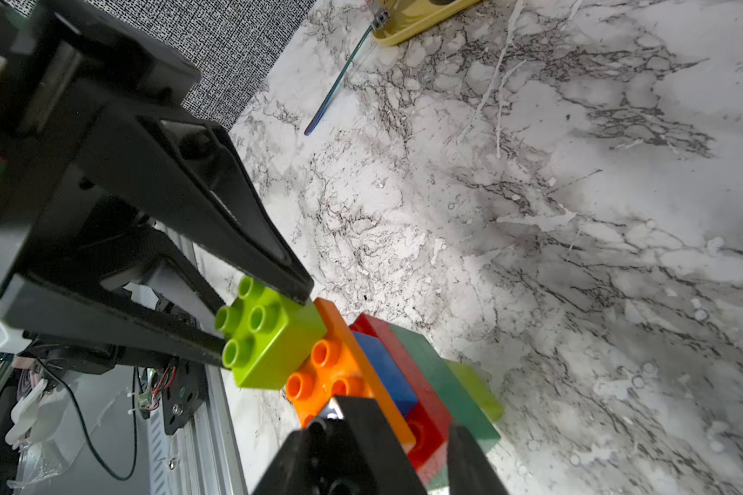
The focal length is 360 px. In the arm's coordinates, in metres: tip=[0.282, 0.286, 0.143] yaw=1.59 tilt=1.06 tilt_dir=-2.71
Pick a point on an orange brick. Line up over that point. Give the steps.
Orange brick: at (337, 371)
Spot straight below the gripper: (379, 454)
Error right in the picture ≈ -0.028 m
Error up in the picture ≈ 0.025 m
Picture right, in the arm's axes = (cos(yaw), sin(yaw)) = (cos(1.59), sin(1.59)) = (-0.019, 1.000)
Picture up, in the arm's axes = (-sin(yaw), cos(yaw)) = (-1.000, -0.019)
Move = error right × picture right + error up × picture up = -0.028 × (-0.019, 1.000) + 0.025 × (-1.000, -0.019) = (-0.024, -0.028) m
Goal = tip + move = (0.282, 0.286) + (-0.024, -0.028) = (0.258, 0.258) m
Distance to move = √((-0.024)² + (-0.028)²) = 0.037 m
Lined up to begin with (within 0.02 m)? 0.037 ≥ 0.02, so no
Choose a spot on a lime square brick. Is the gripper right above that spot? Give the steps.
Lime square brick: at (272, 330)
Spot straight below the gripper: (379, 454)
Error right in the picture ≈ -0.040 m
Error up in the picture ≈ 0.036 m
Picture right, in the arm's axes = (cos(yaw), sin(yaw)) = (cos(1.59), sin(1.59)) = (-0.019, 1.000)
Picture up, in the arm's axes = (-sin(yaw), cos(yaw)) = (-1.000, -0.019)
Move = error right × picture right + error up × picture up = -0.040 × (-0.019, 1.000) + 0.036 × (-1.000, -0.019) = (-0.035, -0.041) m
Goal = tip + move = (0.282, 0.286) + (-0.035, -0.041) = (0.247, 0.245) m
Distance to move = √((-0.035)² + (-0.041)²) = 0.054 m
Lined up (within 0.02 m)? 0.054 ≥ 0.02, so no
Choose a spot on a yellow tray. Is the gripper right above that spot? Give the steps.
Yellow tray: at (420, 18)
Spot straight below the gripper: (379, 454)
Error right in the picture ≈ -0.035 m, after correcting for the viewing angle (in raw pixels, the point is right of the landing spot)
Error up in the picture ≈ 0.350 m
Picture right, in the arm's axes = (cos(yaw), sin(yaw)) = (cos(1.59), sin(1.59)) = (-0.019, 1.000)
Picture up, in the arm's axes = (-sin(yaw), cos(yaw)) = (-1.000, -0.019)
Move = error right × picture right + error up × picture up = -0.035 × (-0.019, 1.000) + 0.350 × (-1.000, -0.019) = (-0.349, -0.042) m
Goal = tip + move = (0.282, 0.286) + (-0.349, -0.042) = (-0.067, 0.244) m
Distance to move = √((-0.349)² + (-0.042)²) = 0.352 m
Lined up (within 0.02 m)? 0.352 ≥ 0.02, so no
